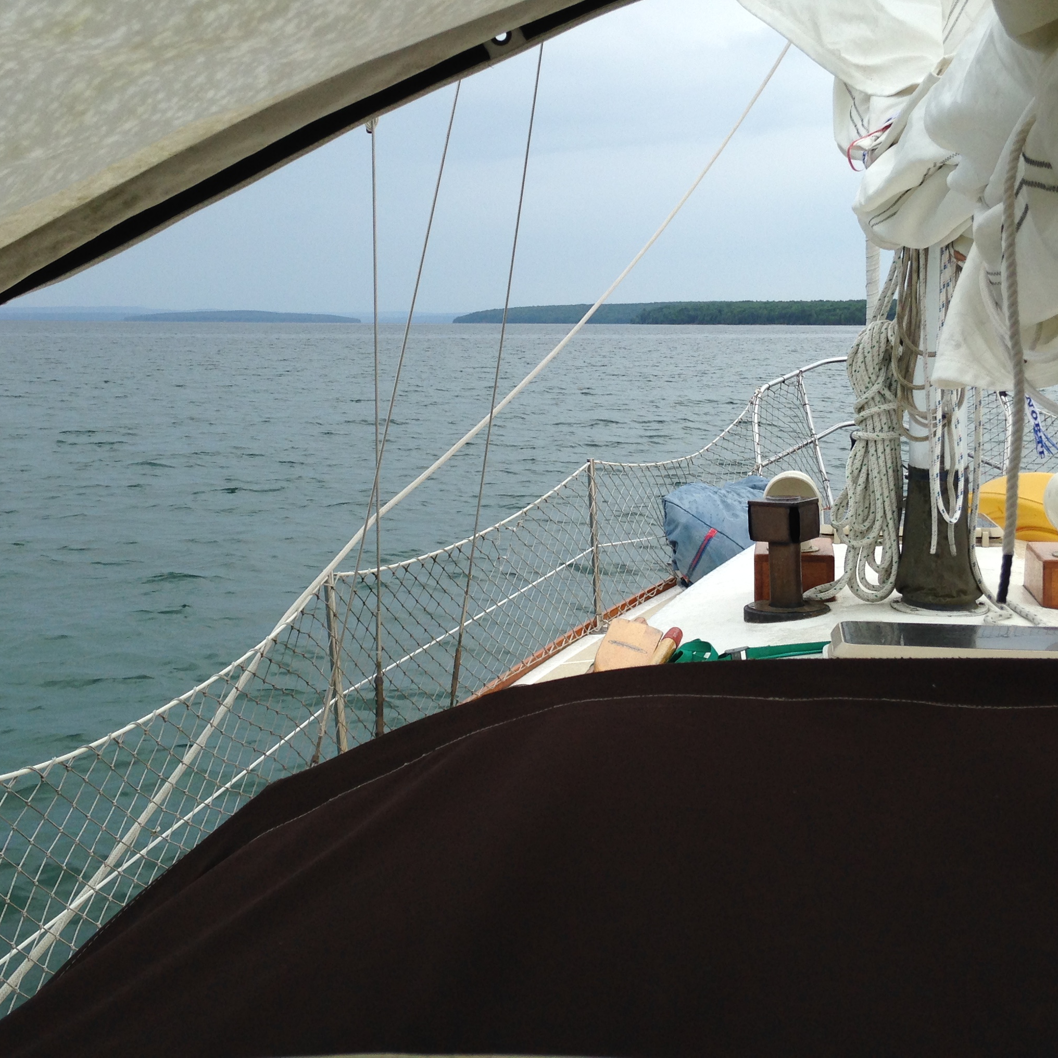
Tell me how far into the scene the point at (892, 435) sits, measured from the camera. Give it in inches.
Maybe 136.3 in.
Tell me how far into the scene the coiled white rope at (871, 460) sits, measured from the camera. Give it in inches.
Maybe 138.2 in.
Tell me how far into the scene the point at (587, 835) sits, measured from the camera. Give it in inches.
Maybe 55.7 in.
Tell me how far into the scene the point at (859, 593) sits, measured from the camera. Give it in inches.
Maybe 138.8 in.
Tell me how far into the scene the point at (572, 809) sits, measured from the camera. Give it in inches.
Maybe 56.9 in.
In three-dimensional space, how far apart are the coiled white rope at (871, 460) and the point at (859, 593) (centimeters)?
They're about 37.0 cm apart.
